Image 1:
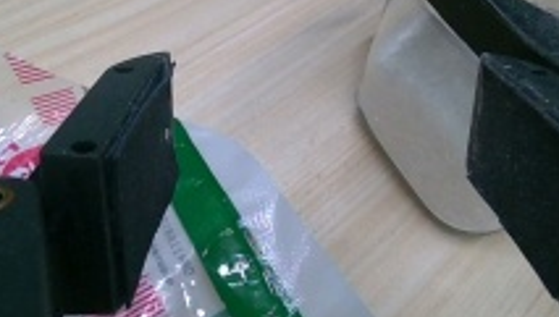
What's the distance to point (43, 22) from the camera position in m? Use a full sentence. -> Point (43, 22) sits 0.22 metres from the camera.
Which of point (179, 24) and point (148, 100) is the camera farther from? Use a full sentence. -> Measured from the camera, the farther of point (179, 24) and point (148, 100) is point (179, 24).
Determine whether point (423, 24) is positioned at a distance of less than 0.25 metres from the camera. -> Yes.
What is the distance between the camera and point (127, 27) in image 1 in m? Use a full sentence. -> Point (127, 27) in image 1 is at a depth of 0.22 metres.
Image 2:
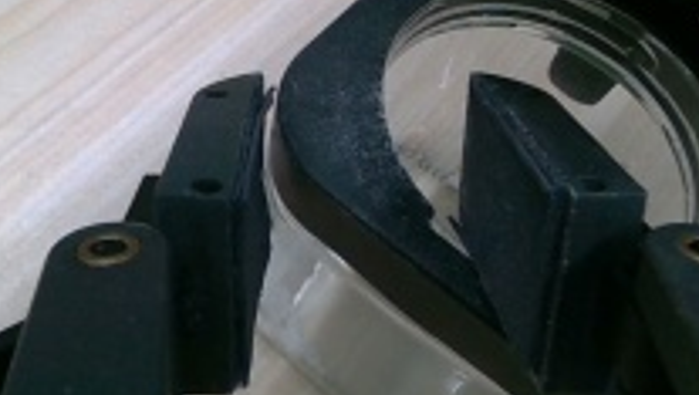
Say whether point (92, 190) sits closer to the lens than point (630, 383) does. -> No.
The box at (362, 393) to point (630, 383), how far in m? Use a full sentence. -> In the real scene, the box at (362, 393) and point (630, 383) are separated by 0.10 metres, point to point.
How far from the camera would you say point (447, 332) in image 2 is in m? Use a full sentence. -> Measured from the camera, point (447, 332) in image 2 is 0.09 metres away.
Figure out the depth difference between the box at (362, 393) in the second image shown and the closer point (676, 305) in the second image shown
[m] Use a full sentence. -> The box at (362, 393) in the second image shown is more remote from the camera than point (676, 305) in the second image shown by 0.10 metres.
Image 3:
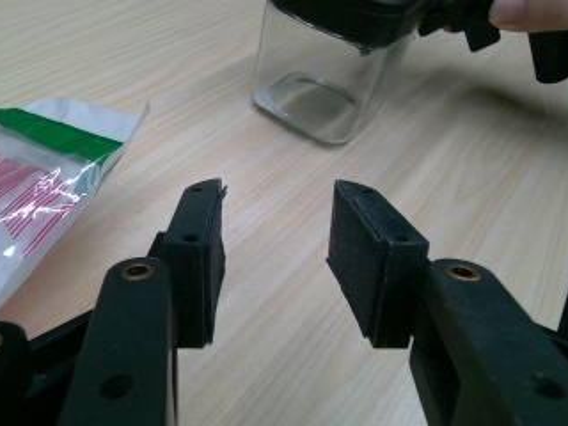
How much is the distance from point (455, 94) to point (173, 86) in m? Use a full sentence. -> From point (455, 94) to point (173, 86) it is 0.22 metres.
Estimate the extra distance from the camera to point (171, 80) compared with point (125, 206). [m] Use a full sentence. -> The camera's distance to point (171, 80) is greater than its distance to point (125, 206) by 0.07 metres.
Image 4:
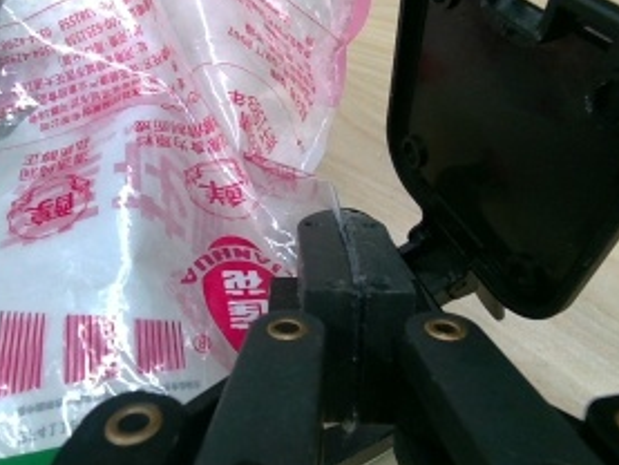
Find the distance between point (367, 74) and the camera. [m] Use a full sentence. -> The distance from the camera to point (367, 74) is 0.32 metres.
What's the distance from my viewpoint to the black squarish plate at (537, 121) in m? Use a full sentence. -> The black squarish plate at (537, 121) has a depth from the camera of 0.10 metres.
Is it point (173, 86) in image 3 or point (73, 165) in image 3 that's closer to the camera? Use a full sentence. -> Comparing point (173, 86) in image 3 with point (73, 165) in image 3, the nearer to the camera is point (73, 165) in image 3.
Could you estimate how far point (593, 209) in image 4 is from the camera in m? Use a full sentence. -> The photo places point (593, 209) in image 4 at a depth of 0.09 metres.
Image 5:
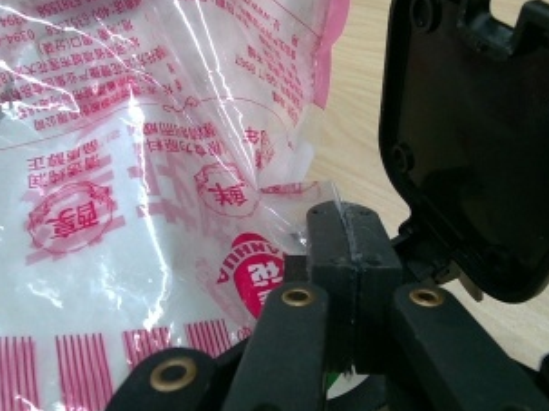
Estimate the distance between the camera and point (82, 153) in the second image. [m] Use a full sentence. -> Looking through the camera, point (82, 153) in the second image is about 0.19 metres away.
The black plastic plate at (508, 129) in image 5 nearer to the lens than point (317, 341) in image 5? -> No.
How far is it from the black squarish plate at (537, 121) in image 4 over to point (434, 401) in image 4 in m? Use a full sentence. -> Measured point to point, the black squarish plate at (537, 121) in image 4 and point (434, 401) in image 4 are 0.06 metres apart.
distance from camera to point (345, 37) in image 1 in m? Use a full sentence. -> The scene depth at point (345, 37) in image 1 is 0.24 metres.
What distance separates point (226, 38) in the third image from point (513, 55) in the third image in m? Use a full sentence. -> Taking depth into account, point (226, 38) in the third image and point (513, 55) in the third image are 0.27 metres apart.
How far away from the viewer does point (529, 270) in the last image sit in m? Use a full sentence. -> The range from the camera to point (529, 270) in the last image is 0.09 metres.
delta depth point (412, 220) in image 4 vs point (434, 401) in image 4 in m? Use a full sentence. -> The distance from the camera to point (412, 220) in image 4 exceeds that to point (434, 401) in image 4 by 0.19 metres.
